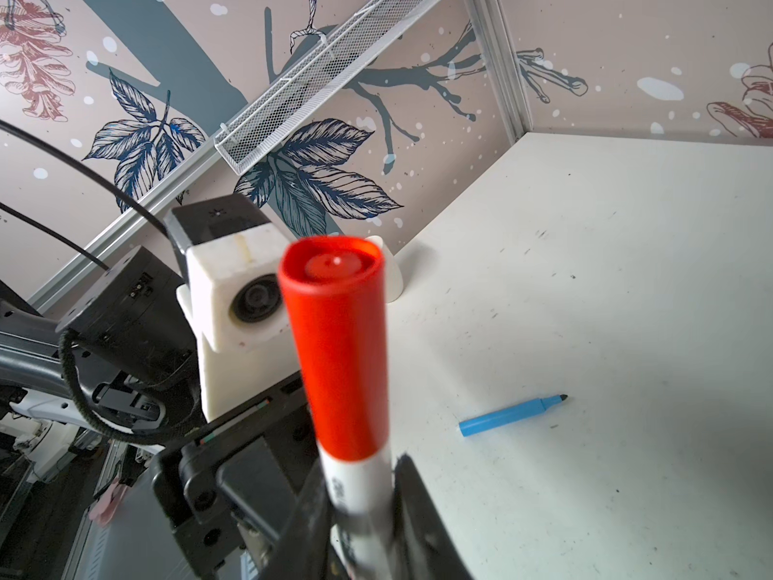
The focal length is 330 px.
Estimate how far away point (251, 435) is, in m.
0.128
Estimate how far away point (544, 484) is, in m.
0.318
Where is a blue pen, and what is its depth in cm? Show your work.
Position in the image: (509, 415)
Opposite edges: (460, 430), (567, 397)
Apparent size = sqrt((567 - 460)^2 + (430 - 397)^2) = 112 px
Physical size: about 11.9 cm
Distance from the camera = focal length * physical size / apparent size = 330 * 11.9 / 112 = 35.1 cm
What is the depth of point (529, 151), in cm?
65.9
